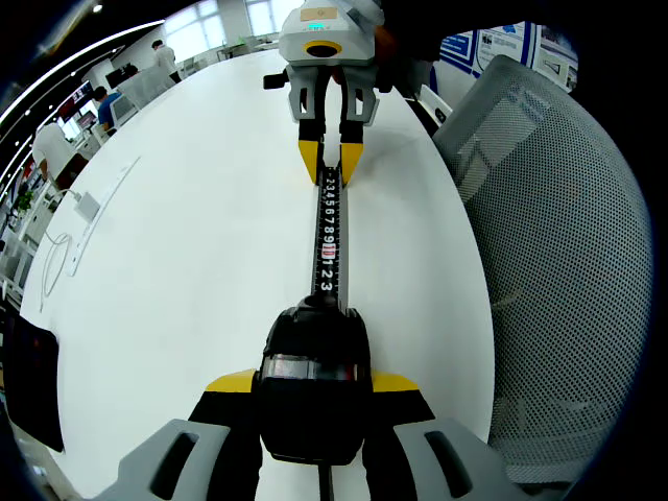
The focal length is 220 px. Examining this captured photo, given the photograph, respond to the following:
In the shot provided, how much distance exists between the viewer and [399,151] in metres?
0.253

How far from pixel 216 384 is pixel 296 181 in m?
0.211

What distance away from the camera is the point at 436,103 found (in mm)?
514

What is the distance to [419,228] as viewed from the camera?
0.196 meters

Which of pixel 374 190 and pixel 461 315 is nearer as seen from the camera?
pixel 461 315

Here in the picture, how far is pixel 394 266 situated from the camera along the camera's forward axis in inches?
7.08

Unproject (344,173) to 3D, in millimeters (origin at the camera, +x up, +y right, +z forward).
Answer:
(90, 21, 207)

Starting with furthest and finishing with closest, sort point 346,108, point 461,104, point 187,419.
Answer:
point 461,104 → point 346,108 → point 187,419

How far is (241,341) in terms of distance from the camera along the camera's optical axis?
158 mm

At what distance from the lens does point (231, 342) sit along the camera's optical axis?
0.516 feet

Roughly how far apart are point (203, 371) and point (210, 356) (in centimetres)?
1.5

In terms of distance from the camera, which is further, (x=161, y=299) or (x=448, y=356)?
(x=161, y=299)

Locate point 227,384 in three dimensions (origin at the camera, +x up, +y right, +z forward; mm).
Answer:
(-54, -43, 83)

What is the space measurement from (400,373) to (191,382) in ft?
0.545

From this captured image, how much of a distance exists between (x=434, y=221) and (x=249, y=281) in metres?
0.183

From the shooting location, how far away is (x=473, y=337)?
14.7 cm

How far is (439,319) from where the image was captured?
0.514ft

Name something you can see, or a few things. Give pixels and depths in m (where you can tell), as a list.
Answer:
- black tape measure case (312, 382)
- blade (327, 234): 0.188 m
- grey mesh chair (564, 240)
